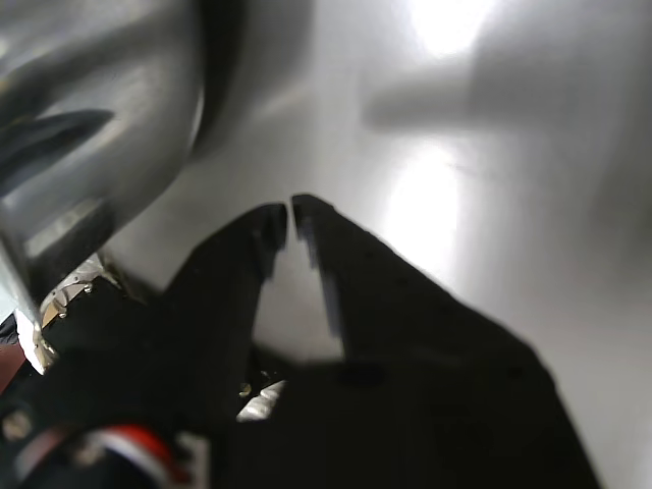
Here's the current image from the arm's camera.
dist the spot at pixel (x=583, y=46) to the spot at pixel (x=517, y=38) in cm? Answer in a sentence.
Measured point to point, the spot at pixel (x=583, y=46) and the spot at pixel (x=517, y=38) are 1.9 centimeters apart.

How far away does the spot at pixel (x=485, y=53) sit from the point where this was shot in cm? Answer in a sentence.
The spot at pixel (x=485, y=53) appears at a camera distance of 10.0 centimeters.

what's the real distance the spot at pixel (x=615, y=32) to the spot at pixel (x=478, y=45)
(in cm) Answer in a sentence.
The estimated distance from the spot at pixel (x=478, y=45) to the spot at pixel (x=615, y=32) is 4.1 centimeters.

What's the camera depth reading for the spot at pixel (x=478, y=45) in cm? Answer in a sentence.
The camera is separated from the spot at pixel (x=478, y=45) by 10.0 centimeters.

Find the depth of the spot at pixel (x=619, y=63). (in cm) Tell me briefly.
The depth of the spot at pixel (x=619, y=63) is 7.8 centimeters.

What is the distance between the camera and the spot at pixel (x=627, y=109) in cm? Answer in a sentence.
Along the camera's viewing axis, the spot at pixel (x=627, y=109) is 8.4 centimeters out.

